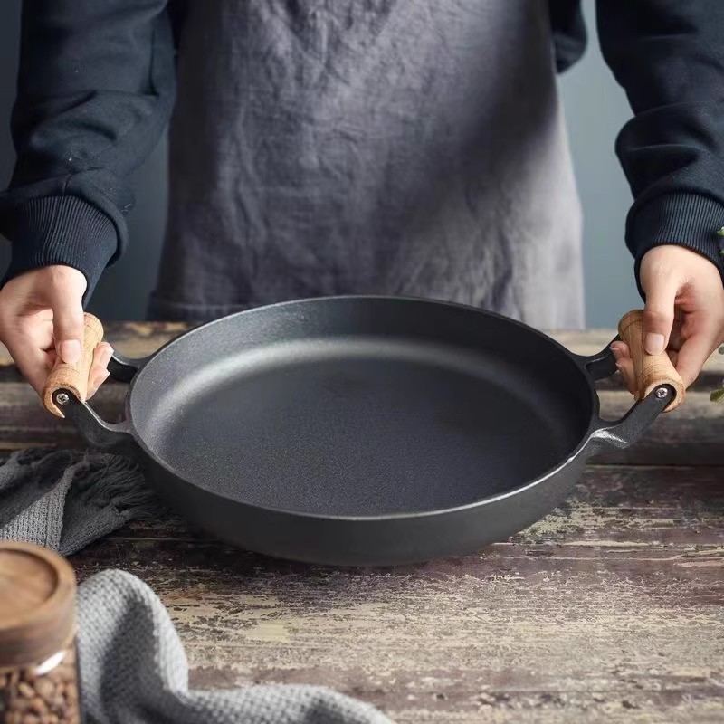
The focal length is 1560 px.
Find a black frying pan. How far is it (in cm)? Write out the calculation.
Position in the image: (362, 423)
Edge pixels: (54, 410), (679, 401)
Size in pixels = sqrt((679 - 54)^2 + (410 - 401)^2) = 625 px
True size ≈ 42.8 cm
Distance = focal length * true size / size in pixels = 1560 * 42.8 / 625 = 106.8 cm
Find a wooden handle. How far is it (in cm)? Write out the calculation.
Position in the image: (75, 370)
Edge pixels: (50, 411), (100, 322)
Size in pixels = sqrt((100 - 50)^2 + (411 - 322)^2) = 102 px
True size ≈ 6.4 cm
Distance = focal length * true size / size in pixels = 1560 * 6.4 / 102 = 97.9 cm
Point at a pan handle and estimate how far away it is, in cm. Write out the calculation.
Position in the image: (649, 385)
Edge pixels: (631, 443), (642, 311)
Size in pixels = sqrt((642 - 631)^2 + (443 - 311)^2) = 132 px
True size ≈ 8.4 cm
Distance = focal length * true size / size in pixels = 1560 * 8.4 / 132 = 99.3 cm
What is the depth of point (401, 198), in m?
1.39
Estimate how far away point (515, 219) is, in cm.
141.6
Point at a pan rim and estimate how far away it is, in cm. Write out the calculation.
Position in the image: (378, 515)
Edge pixels: (128, 417), (595, 414)
Size in pixels = sqrt((595 - 128)^2 + (417 - 414)^2) = 467 px
True size ≈ 27.7 cm
Distance = focal length * true size / size in pixels = 1560 * 27.7 / 467 = 92.5 cm
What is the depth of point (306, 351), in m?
1.18
